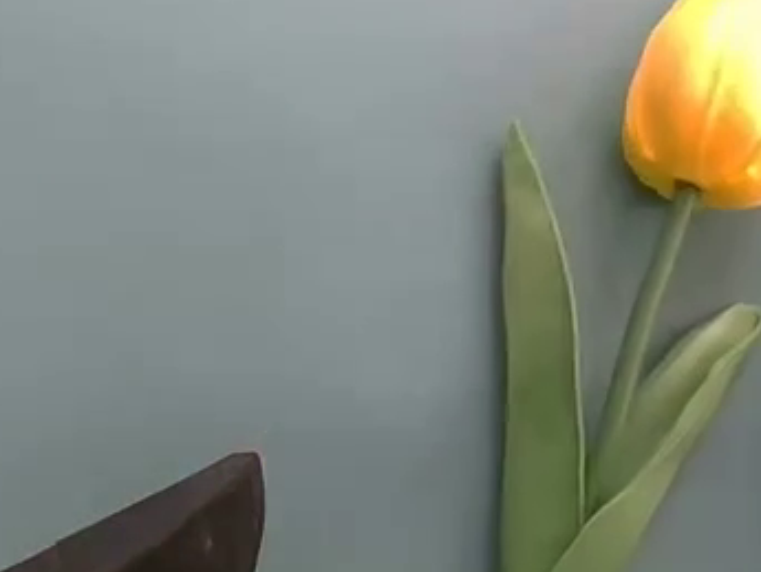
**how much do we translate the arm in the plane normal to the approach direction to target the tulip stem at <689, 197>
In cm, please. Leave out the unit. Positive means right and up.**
(3.6, 3.4)

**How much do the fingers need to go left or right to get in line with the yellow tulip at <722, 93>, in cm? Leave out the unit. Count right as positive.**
3.8

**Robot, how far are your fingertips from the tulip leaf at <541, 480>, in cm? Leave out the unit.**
3.7

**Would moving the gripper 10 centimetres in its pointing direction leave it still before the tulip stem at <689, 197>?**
Nope.

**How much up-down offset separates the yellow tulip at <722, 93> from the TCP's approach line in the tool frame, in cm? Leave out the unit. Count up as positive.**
5.5

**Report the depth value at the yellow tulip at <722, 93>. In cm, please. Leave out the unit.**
13.9

